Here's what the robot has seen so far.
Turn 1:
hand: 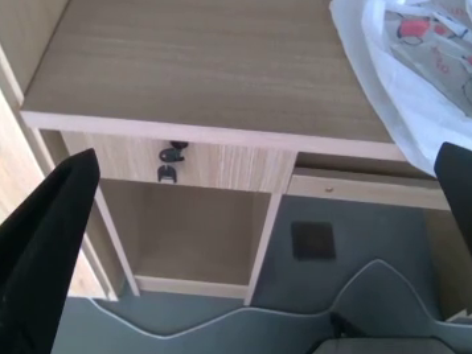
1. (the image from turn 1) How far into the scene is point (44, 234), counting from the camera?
About 3.7 inches.
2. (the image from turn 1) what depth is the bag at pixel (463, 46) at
About 22.8 inches.
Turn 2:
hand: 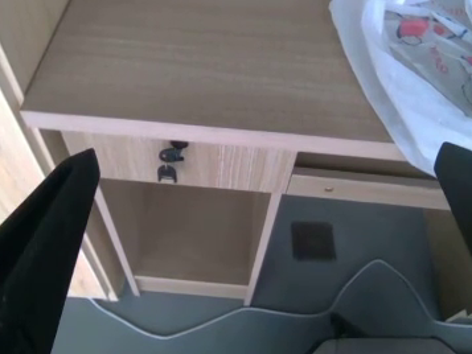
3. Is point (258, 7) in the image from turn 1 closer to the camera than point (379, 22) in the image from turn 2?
No.
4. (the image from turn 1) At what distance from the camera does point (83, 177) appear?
About 4.7 inches.
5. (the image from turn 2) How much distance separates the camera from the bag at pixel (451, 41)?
About 23.0 inches.
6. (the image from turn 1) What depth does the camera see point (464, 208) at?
About 4.5 inches.
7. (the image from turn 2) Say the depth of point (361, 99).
About 20.1 inches.
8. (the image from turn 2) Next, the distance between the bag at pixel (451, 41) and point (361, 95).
About 7.0 inches.
